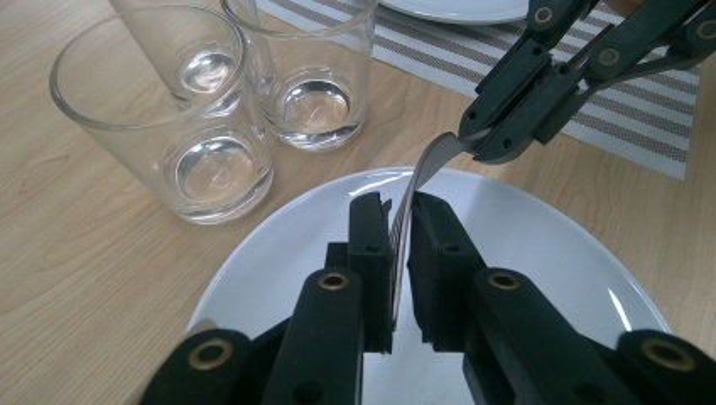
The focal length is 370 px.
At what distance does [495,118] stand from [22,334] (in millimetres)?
228

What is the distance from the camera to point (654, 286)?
18.4 centimetres

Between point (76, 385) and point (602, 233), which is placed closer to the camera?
point (76, 385)

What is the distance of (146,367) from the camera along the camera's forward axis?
0.163 metres

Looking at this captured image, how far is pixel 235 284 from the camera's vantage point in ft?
0.529

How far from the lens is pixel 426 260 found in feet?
0.273

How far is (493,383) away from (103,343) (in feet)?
0.584

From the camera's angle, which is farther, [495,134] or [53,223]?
[53,223]

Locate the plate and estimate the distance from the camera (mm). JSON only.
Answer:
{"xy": [542, 245], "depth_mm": 175}

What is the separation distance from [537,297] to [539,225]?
0.412ft

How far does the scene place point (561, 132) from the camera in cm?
23.4

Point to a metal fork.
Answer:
[426, 164]

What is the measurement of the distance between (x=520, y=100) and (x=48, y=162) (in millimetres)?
261

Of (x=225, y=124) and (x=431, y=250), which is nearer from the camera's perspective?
(x=431, y=250)

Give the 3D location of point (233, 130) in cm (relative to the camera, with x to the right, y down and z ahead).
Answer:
(-5.2, -3.0, 15.4)

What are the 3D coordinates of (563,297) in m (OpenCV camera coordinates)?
(0.096, 0.045, 0.169)

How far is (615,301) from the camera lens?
0.525 feet

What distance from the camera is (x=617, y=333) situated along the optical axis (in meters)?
0.157

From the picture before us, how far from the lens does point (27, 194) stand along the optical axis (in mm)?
208
